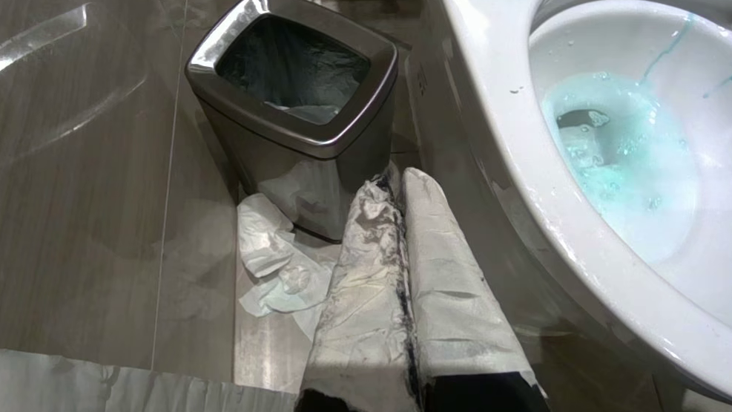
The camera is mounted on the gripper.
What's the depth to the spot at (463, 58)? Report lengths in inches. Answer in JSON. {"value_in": 16.7}
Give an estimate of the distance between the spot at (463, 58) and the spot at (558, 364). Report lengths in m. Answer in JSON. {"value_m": 0.537}
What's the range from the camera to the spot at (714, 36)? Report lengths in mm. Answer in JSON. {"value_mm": 528}
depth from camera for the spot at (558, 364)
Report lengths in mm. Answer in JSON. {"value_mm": 749}
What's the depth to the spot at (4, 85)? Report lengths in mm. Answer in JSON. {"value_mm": 291}
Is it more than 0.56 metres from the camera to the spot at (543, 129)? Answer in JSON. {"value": false}
